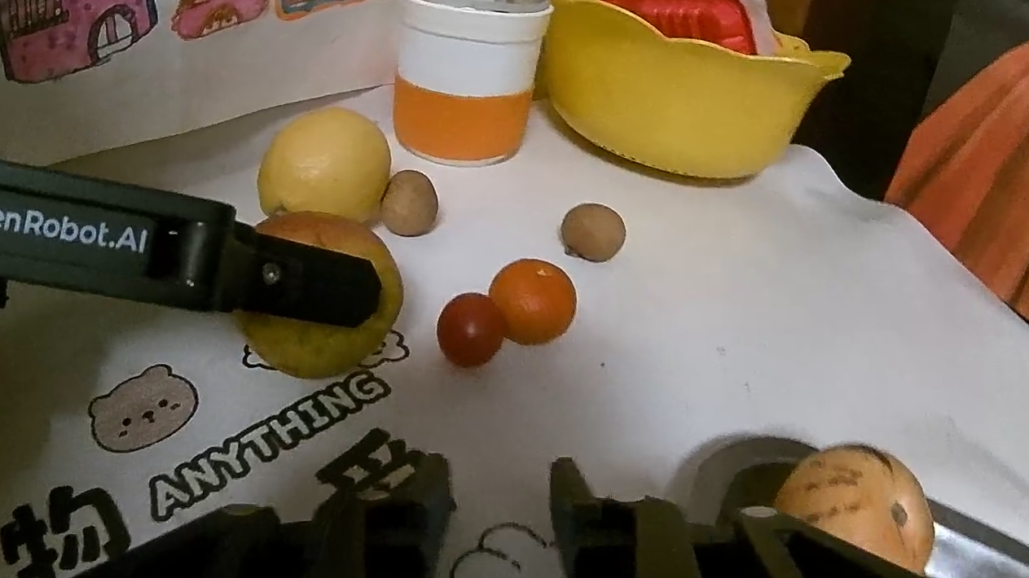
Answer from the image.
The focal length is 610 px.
The yellow bowl @ (677, 105) and the red tomato @ (473, 326) are 192 millimetres apart.
In camera coordinates, the lemon @ (328, 160) has a depth of 229 millimetres.
For the red tomato @ (473, 326), the width is 25 millimetres.
The white-and-orange jar @ (473, 28) lies at a distance from the lemon @ (328, 160) of about 109 millimetres.
